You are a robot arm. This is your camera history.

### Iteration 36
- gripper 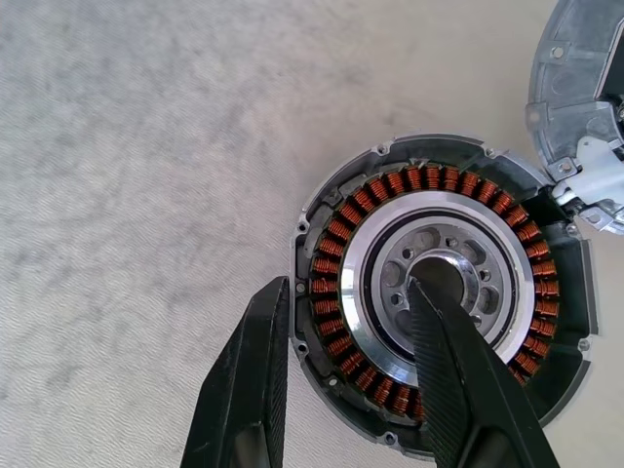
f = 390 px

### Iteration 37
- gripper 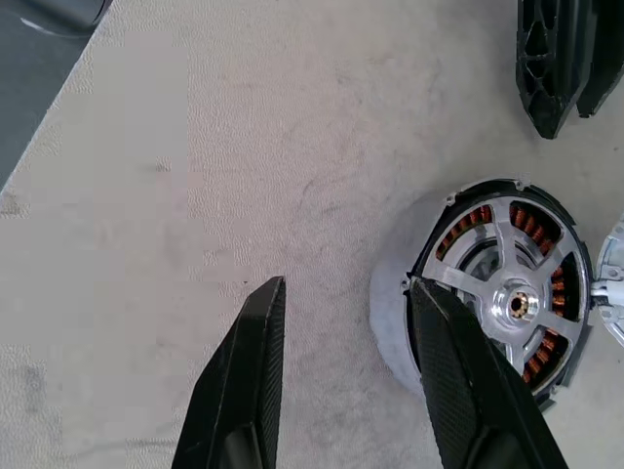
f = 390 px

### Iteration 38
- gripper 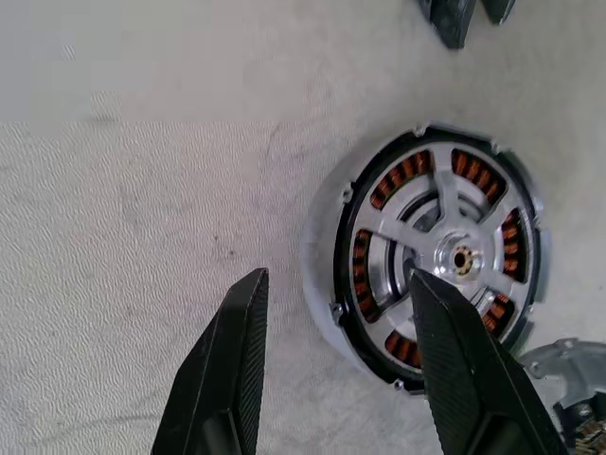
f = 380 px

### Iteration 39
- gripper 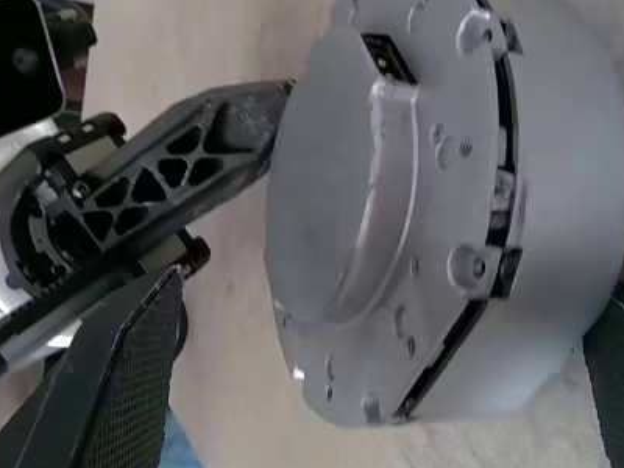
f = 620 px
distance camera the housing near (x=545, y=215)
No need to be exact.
Looks like 8 cm.
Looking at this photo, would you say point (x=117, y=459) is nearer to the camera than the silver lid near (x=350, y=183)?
yes
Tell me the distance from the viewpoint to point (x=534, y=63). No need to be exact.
About 8 cm.
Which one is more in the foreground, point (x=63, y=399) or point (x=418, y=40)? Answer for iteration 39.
Pretty sure it's point (x=63, y=399).
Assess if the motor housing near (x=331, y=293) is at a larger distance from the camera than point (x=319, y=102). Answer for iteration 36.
no
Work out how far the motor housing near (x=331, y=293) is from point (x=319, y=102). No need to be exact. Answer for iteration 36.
~9 cm
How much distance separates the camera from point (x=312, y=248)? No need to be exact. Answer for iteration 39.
Close to 11 cm.
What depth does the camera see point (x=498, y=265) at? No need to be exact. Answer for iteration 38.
It's roughly 15 cm from the lens.
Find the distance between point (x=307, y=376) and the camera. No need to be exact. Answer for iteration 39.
It's 11 cm away.
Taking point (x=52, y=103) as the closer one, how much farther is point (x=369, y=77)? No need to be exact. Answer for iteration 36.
Close to 3 cm.
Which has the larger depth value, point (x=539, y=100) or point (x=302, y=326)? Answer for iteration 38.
That would be point (x=539, y=100).
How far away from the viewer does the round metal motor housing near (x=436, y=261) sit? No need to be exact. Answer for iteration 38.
Roughly 14 cm from the viewpoint.
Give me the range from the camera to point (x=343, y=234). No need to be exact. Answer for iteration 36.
11 cm.
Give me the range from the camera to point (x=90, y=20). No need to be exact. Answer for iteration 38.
The depth is 12 cm.
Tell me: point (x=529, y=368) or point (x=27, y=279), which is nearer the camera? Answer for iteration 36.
Point (x=529, y=368) is nearer the lens.
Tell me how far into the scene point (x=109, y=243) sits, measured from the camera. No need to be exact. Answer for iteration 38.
Somewhere near 12 cm.
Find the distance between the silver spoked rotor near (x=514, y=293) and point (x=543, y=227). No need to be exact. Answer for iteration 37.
roughly 3 cm
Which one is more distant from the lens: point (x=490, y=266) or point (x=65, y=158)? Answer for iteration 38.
Point (x=490, y=266), by depth.
